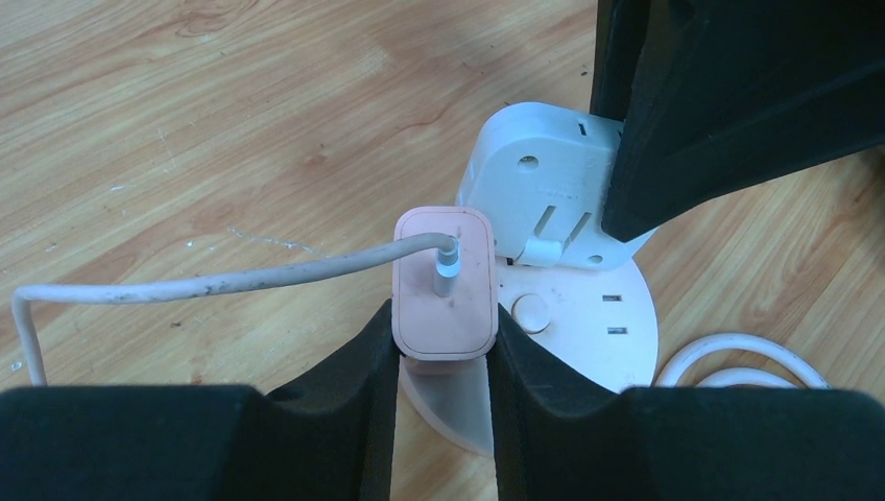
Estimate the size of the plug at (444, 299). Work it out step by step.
True size ~ 4.2 cm
Edge pixels: (444, 207), (444, 360)
Size in pixels = 360 - 207 = 153 px
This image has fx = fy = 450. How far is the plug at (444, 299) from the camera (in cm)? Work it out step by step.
Distance = focal length * true size / size in pixels = 450 * 4.2 / 153 = 12.4 cm
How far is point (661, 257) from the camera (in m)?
0.22
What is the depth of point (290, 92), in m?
0.22
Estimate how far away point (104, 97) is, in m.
0.20
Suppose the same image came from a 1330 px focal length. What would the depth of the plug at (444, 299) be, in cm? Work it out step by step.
Distance = focal length * true size / size in pixels = 1330 * 4.2 / 153 = 36.5 cm
